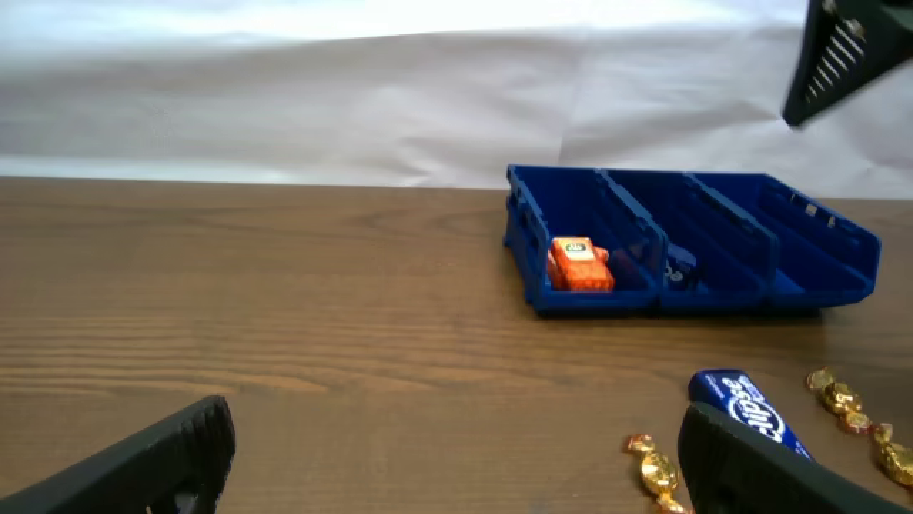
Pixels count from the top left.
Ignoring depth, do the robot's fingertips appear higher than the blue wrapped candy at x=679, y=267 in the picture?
No.
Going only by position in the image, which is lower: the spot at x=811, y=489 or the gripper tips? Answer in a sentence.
In the image, the spot at x=811, y=489 appears lower than the gripper tips.
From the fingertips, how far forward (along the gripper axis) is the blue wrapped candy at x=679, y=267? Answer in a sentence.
For the fingertips to be even with the blue wrapped candy at x=679, y=267, the arm must advance 32.4 cm.
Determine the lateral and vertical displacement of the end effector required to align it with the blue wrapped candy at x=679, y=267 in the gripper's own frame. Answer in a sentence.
In the gripper's frame, pointing the fingers straight at the blue wrapped candy at x=679, y=267 calls for a shift of 19.7 cm to the right and 12.6 cm down.
